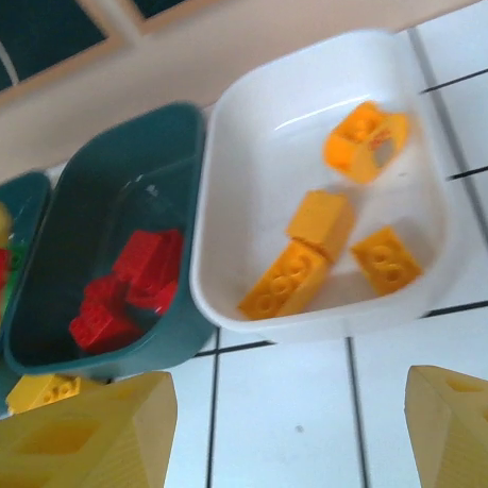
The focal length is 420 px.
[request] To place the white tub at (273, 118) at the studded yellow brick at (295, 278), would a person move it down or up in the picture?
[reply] down
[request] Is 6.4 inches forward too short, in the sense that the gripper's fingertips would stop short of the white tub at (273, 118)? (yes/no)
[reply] Yes.
